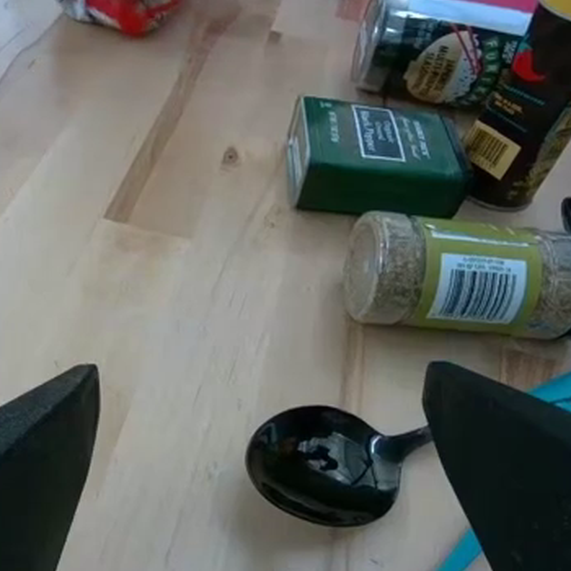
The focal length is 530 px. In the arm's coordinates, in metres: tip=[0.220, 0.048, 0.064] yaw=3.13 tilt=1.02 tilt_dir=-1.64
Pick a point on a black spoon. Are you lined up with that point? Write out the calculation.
Black spoon: at (323, 467)
Going straight down, the gripper lands at: (224, 504)
Error right in the picture ≈ 0.027 m
Error up in the picture ≈ 0.004 m
Picture right, in the arm's axes = (cos(yaw), sin(yaw)) = (cos(3.13), sin(3.13)) = (-1.000, 0.012)
Picture up, in the arm's axes = (-sin(yaw), cos(yaw)) = (-0.012, -1.000)
Move = error right × picture right + error up × picture up = 0.027 × (-1.000, 0.012) + 0.004 × (-0.012, -1.000) = (-0.027, -0.004) m
New position = tip + move = (0.220, 0.048) + (-0.027, -0.004) = (0.193, 0.044) m
Distance to move = √((-0.027)² + (-0.004)²) = 0.027 m
Lined up (within 0.02 m)? 0.027 ≥ 0.02, so no
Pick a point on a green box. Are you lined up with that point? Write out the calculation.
Green box: at (374, 154)
Going straight down, the gripper lands at: (224, 504)
Error right in the picture ≈ 0.068 m
Error up in the picture ≈ 0.152 m
Picture right, in the arm's axes = (cos(yaw), sin(yaw)) = (cos(3.13), sin(3.13)) = (-1.000, 0.012)
Picture up, in the arm's axes = (-sin(yaw), cos(yaw)) = (-0.012, -1.000)
Move = error right × picture right + error up × picture up = 0.068 × (-1.000, 0.012) + 0.152 × (-0.012, -1.000) = (-0.070, -0.151) m
New position = tip + move = (0.220, 0.048) + (-0.070, -0.151) = (0.150, -0.103) m
Distance to move = √((-0.070)² + (-0.151)²) = 0.166 m
Lined up (within 0.02 m)? 0.166 ≥ 0.02, so no
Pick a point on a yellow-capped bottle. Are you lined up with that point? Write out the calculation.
Yellow-capped bottle: at (563, 92)
Going straight down, the gripper lands at: (224, 504)
Error right in the picture ≈ 0.144 m
Error up in the picture ≈ 0.160 m
Picture right, in the arm's axes = (cos(yaw), sin(yaw)) = (cos(3.13), sin(3.13)) = (-1.000, 0.012)
Picture up, in the arm's axes = (-sin(yaw), cos(yaw)) = (-0.012, -1.000)
Move = error right × picture right + error up × picture up = 0.144 × (-1.000, 0.012) + 0.160 × (-0.012, -1.000) = (-0.146, -0.158) m
New position = tip + move = (0.220, 0.048) + (-0.146, -0.158) = (0.074, -0.110) m
Distance to move = √((-0.146)² + (-0.158)²) = 0.215 m
Lined up (within 0.02 m)? 0.215 ≥ 0.02, so no
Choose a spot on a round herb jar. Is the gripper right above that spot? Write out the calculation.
Round herb jar: at (472, 274)
Going straight down, the gripper lands at: (224, 504)
Error right in the picture ≈ 0.088 m
Error up in the picture ≈ 0.073 m
Picture right, in the arm's axes = (cos(yaw), sin(yaw)) = (cos(3.13), sin(3.13)) = (-1.000, 0.012)
Picture up, in the arm's axes = (-sin(yaw), cos(yaw)) = (-0.012, -1.000)
Move = error right × picture right + error up × picture up = 0.088 × (-1.000, 0.012) + 0.073 × (-0.012, -1.000) = (-0.089, -0.072) m
New position = tip + move = (0.220, 0.048) + (-0.089, -0.072) = (0.131, -0.024) m
Distance to move = √((-0.089)² + (-0.072)²) = 0.114 m
Lined up (within 0.02 m)? 0.114 ≥ 0.02, so no
